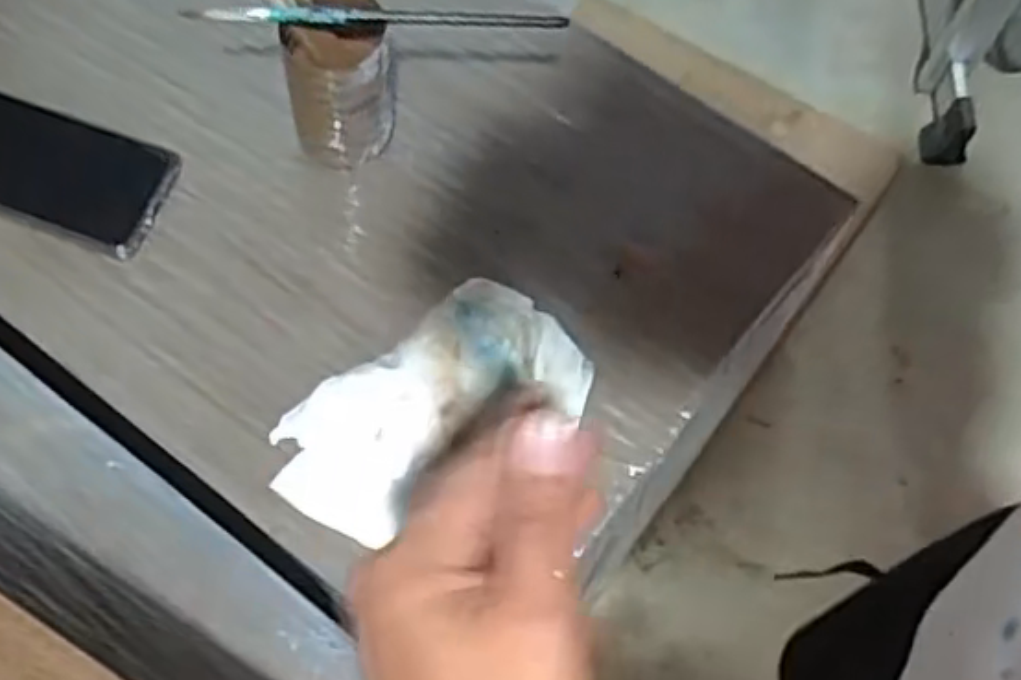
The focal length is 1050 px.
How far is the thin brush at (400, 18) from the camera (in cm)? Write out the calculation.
Edge pixels: (182, 15), (570, 18)
Real span across the view ~ 21.2 cm
Span in the image = sqrt((570 - 182)**2 + (18 - 15)**2) = 388 px
Depth = focal length * real span / span in the image = 1050 * 21.2 / 388 = 57.4 cm
